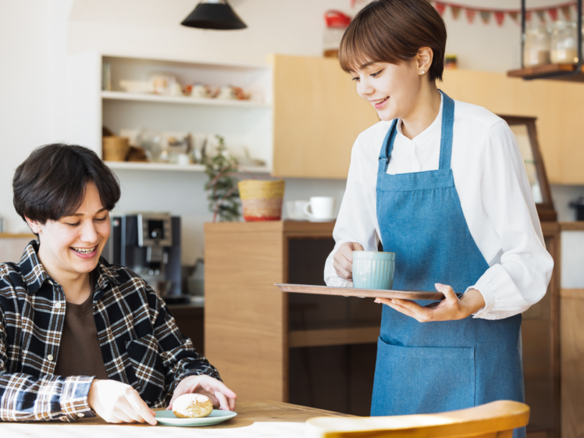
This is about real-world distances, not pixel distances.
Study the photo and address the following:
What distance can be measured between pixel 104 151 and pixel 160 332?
2.35 meters

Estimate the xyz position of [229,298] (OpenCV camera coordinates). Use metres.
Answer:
(-0.23, 0.29, 2.49)

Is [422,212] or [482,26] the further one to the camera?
[482,26]

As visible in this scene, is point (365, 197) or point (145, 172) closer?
point (365, 197)

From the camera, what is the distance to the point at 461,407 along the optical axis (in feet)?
4.41

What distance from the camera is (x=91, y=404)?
116 cm

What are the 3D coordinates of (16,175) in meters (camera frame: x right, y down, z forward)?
(-0.57, -0.09, 1.42)

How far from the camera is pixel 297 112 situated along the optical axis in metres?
4.02

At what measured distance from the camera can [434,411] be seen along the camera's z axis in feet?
4.46

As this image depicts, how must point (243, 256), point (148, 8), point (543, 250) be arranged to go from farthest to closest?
1. point (148, 8)
2. point (243, 256)
3. point (543, 250)

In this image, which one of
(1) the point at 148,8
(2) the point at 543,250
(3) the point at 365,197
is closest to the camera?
(2) the point at 543,250

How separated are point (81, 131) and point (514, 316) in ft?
9.75

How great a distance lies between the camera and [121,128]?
3.98 meters

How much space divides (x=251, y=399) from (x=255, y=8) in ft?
8.94

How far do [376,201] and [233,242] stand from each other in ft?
3.48

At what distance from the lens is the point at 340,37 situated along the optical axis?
4.27 metres

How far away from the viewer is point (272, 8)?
14.2ft

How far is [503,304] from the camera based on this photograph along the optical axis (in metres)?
1.24

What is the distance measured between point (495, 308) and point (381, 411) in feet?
1.25

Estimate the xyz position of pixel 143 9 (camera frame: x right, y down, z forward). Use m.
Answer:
(-0.86, -1.21, 4.02)

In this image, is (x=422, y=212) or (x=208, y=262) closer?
(x=422, y=212)

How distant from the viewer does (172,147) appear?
399 cm

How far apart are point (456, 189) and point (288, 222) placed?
3.24 ft
